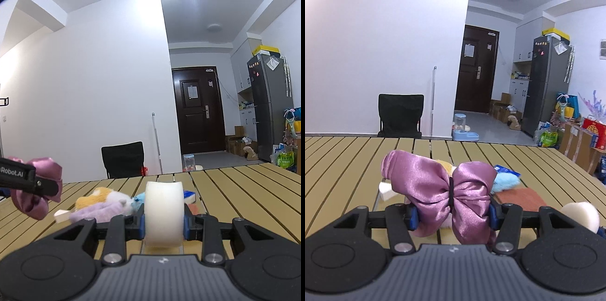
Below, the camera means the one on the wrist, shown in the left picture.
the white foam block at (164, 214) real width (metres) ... 0.027
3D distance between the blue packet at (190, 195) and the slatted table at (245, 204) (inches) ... 4.8
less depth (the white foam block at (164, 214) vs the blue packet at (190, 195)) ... white foam block
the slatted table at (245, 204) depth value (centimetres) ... 33.4
